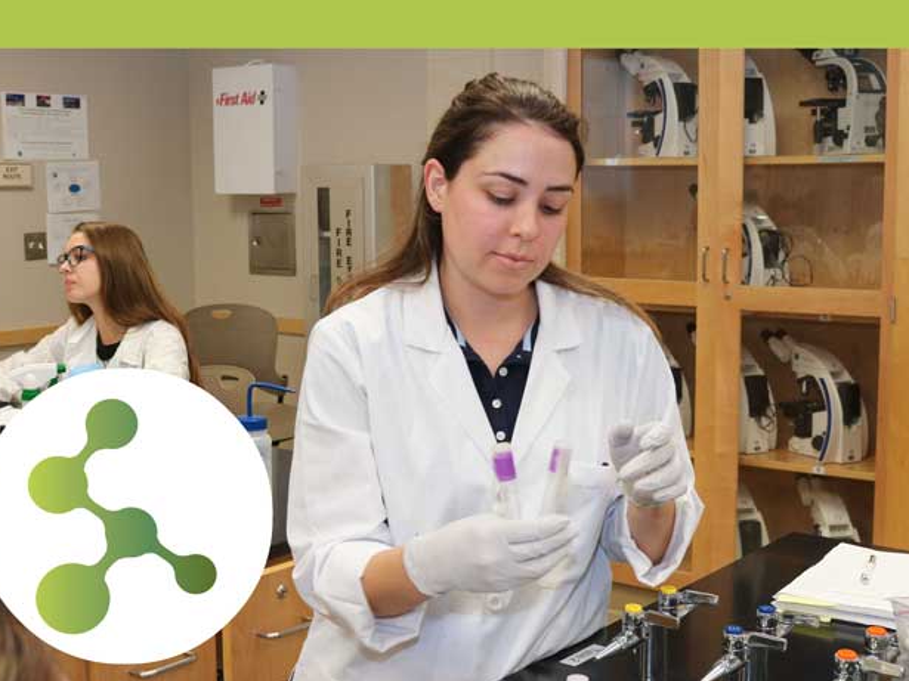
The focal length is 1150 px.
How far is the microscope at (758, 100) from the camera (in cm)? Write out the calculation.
Endpoints: (751, 57), (751, 156)
True size ~ 26.9 cm
Size in the image = 156 - 57 = 99 px
Distance from the camera = focal length * true size / size in the image = 1150 * 26.9 / 99 = 312.5 cm
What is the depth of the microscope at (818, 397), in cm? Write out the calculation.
Endpoints: (791, 335), (820, 462)
True size ~ 35.2 cm
Size in the image = sqrt((820 - 791)**2 + (462 - 335)**2) = 130 px
Distance from the camera = focal length * true size / size in the image = 1150 * 35.2 / 130 = 311.4 cm
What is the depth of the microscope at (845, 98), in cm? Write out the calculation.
Endpoints: (843, 48), (843, 154)
True size ~ 28.0 cm
Size in the image = 154 - 48 = 106 px
Distance from the camera = focal length * true size / size in the image = 1150 * 28.0 / 106 = 303.8 cm
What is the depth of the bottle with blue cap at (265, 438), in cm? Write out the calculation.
Endpoints: (293, 389), (269, 482)
True size ~ 18.3 cm
Size in the image = sqrt((293 - 269)**2 + (482 - 389)**2) = 96 px
Distance from the camera = focal length * true size / size in the image = 1150 * 18.3 / 96 = 219.2 cm
